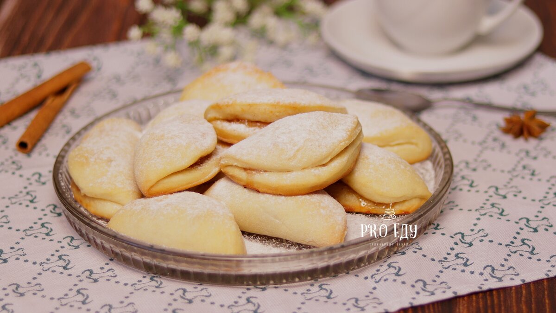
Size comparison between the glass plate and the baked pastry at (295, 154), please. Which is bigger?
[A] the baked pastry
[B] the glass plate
[B]
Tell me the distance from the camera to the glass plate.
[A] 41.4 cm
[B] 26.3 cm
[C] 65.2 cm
[A]
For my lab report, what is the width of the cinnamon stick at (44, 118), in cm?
1.4 cm
